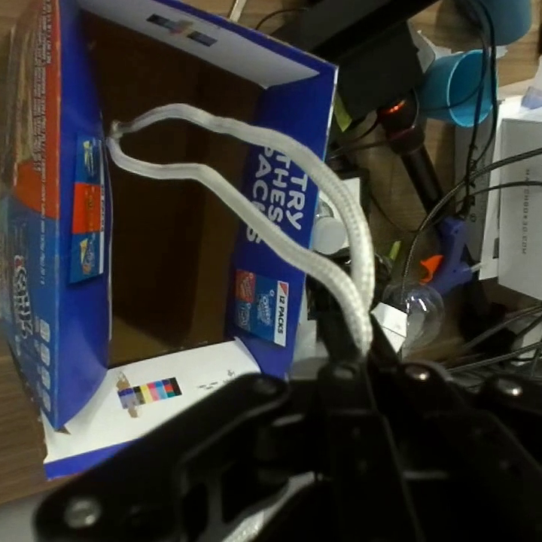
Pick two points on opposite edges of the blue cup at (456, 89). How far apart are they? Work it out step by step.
Real span ≈ 7.0 cm
Opposite edges: (452, 123), (461, 53)
Apparent span = sqrt((461 - 452)^2 + (123 - 53)^2) = 71 px
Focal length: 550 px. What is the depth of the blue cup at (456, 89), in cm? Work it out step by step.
Distance = focal length * real span / apparent span = 550 * 7.0 / 71 = 54.2 cm
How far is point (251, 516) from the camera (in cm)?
11.6
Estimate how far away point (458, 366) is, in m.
0.830
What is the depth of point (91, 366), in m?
0.343
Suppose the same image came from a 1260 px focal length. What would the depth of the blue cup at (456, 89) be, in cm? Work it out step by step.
Distance = focal length * real span / apparent span = 1260 * 7.0 / 71 = 124.2 cm
